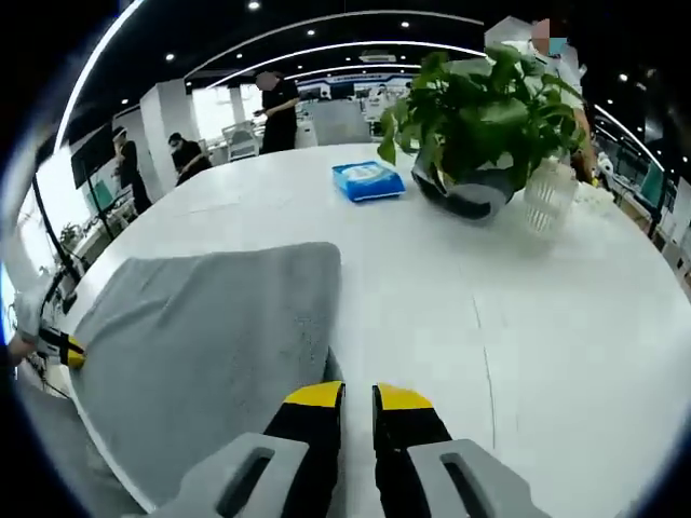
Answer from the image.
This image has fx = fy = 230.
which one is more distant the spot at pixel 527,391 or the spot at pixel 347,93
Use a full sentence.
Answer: Comparing how far the spot at pixel 527,391 and the spot at pixel 347,93 are from the camera, the farther is the spot at pixel 347,93.
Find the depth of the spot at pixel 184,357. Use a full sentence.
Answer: Relative to the camera, the spot at pixel 184,357 sits at a depth of 7.1 inches.
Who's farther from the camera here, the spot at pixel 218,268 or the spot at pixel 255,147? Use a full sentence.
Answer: In terms of distance to the camera, between the spot at pixel 218,268 and the spot at pixel 255,147 the larger belongs to the spot at pixel 255,147.
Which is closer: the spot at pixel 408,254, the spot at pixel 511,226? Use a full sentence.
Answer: Depth-wise, of the spot at pixel 408,254 and the spot at pixel 511,226, the nearer is the spot at pixel 408,254.
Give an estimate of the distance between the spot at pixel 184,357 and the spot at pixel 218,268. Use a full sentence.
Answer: The spot at pixel 184,357 and the spot at pixel 218,268 sit about 5.7 inches from each other.
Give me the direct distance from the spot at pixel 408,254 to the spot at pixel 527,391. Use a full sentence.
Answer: distance from the spot at pixel 408,254 to the spot at pixel 527,391 is roughly 8.1 inches
